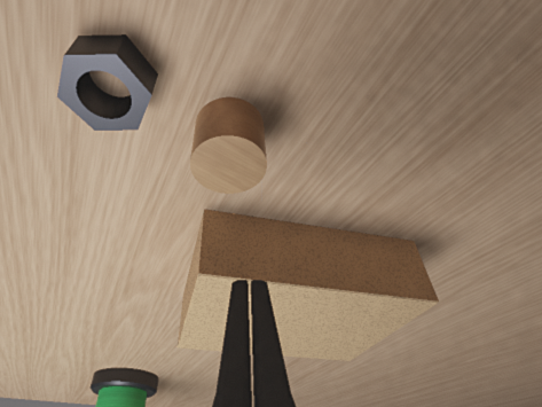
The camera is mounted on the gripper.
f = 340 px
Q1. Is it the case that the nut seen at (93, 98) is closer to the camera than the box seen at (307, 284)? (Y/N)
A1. Y

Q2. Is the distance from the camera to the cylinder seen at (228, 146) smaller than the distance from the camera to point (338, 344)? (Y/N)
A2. Y

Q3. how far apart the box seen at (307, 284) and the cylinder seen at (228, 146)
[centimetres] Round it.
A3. 10

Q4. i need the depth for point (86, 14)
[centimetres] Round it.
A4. 12

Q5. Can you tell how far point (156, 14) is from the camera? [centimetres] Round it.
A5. 12

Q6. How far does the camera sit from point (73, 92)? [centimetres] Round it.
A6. 12

